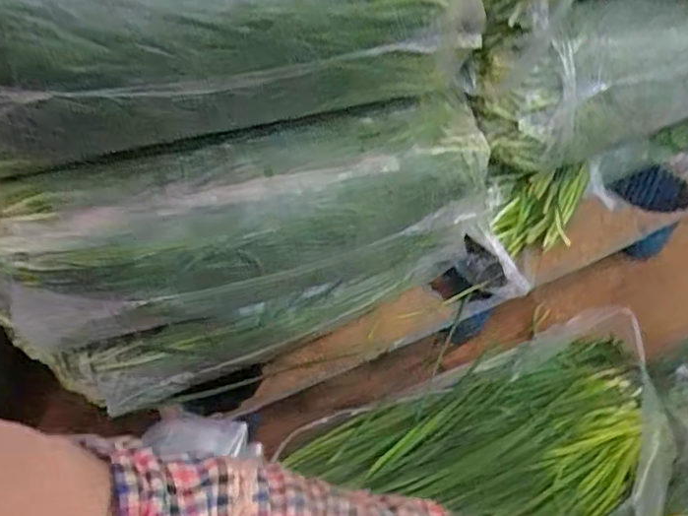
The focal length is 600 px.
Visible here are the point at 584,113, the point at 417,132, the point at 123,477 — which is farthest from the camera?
the point at 584,113

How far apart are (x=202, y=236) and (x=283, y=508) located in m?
0.369

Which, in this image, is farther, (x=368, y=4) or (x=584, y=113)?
(x=584, y=113)

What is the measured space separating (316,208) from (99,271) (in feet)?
0.757

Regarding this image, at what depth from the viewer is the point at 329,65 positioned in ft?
1.987

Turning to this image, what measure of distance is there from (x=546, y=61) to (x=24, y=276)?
0.632 metres

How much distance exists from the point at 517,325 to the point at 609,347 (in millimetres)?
197

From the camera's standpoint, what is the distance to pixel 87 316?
2.052ft

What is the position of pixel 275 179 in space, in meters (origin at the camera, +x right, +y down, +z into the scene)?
(-0.073, -0.083, 0.643)

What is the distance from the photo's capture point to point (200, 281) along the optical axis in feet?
2.081

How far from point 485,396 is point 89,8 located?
2.160ft

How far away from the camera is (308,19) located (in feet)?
1.741

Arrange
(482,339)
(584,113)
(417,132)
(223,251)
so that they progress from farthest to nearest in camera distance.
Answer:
(482,339) → (584,113) → (417,132) → (223,251)

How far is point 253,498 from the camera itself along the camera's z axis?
29.2 cm

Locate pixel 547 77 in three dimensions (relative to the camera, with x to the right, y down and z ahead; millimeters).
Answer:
(262, -233, 757)

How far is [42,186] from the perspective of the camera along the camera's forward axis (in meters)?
0.584

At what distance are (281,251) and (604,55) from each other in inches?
20.04

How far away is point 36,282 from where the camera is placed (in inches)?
22.52

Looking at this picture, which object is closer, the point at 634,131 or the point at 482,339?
the point at 634,131

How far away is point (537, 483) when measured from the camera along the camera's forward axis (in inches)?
29.52

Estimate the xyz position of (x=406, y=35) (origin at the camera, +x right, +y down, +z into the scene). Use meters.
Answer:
(0.064, -0.229, 0.616)

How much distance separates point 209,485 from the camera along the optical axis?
289mm

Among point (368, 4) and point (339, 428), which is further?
point (339, 428)
